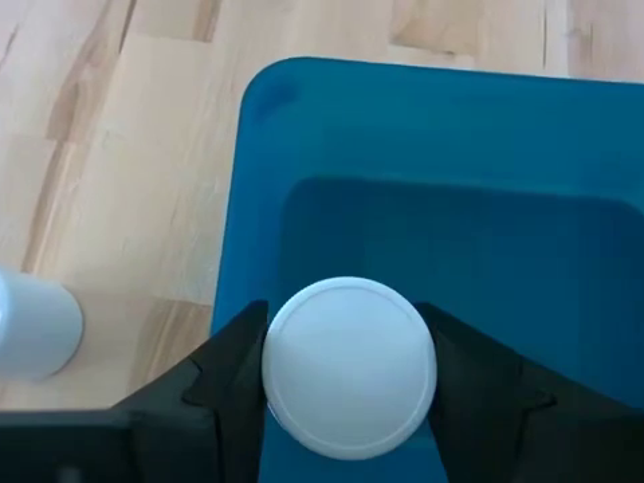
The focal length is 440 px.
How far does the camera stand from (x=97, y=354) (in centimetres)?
17.4

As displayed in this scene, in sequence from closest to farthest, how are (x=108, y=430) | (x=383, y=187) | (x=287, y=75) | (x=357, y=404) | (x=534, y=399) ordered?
(x=108, y=430) < (x=534, y=399) < (x=357, y=404) < (x=287, y=75) < (x=383, y=187)

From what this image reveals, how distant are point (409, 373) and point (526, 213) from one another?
0.14m

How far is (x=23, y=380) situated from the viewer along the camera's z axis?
0.16 meters

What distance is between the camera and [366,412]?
3.35 inches

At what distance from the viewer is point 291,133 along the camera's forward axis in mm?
169

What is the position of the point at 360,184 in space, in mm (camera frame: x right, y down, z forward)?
(17, -26, 199)

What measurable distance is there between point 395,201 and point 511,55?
0.10 m

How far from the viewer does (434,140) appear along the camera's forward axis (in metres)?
0.17

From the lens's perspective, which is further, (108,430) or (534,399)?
(534,399)

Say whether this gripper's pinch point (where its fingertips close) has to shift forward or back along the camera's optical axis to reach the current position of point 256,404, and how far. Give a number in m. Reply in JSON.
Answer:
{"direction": "back", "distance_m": 0.026}

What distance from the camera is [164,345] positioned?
0.18 meters

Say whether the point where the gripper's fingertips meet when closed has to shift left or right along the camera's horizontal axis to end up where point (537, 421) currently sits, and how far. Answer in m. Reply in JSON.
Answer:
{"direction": "right", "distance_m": 0.023}

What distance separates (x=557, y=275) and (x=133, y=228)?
7.40 inches

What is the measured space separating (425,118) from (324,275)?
75mm

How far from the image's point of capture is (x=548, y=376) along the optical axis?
69mm

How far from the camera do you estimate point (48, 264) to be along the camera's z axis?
0.18 m

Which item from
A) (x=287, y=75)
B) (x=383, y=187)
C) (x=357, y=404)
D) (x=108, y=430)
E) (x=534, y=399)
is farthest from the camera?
(x=383, y=187)

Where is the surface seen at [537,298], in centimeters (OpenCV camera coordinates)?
(9.2, 2.4, 18.9)

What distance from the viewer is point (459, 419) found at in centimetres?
8.0

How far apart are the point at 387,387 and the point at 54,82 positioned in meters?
0.22

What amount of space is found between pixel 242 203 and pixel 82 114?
125 mm

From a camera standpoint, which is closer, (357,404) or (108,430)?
(108,430)

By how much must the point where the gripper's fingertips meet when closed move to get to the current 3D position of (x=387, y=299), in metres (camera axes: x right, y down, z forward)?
(0.008, -0.008, -0.019)

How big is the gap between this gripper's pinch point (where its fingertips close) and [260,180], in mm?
69

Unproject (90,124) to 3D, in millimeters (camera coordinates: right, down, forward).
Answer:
(-111, -56, 203)
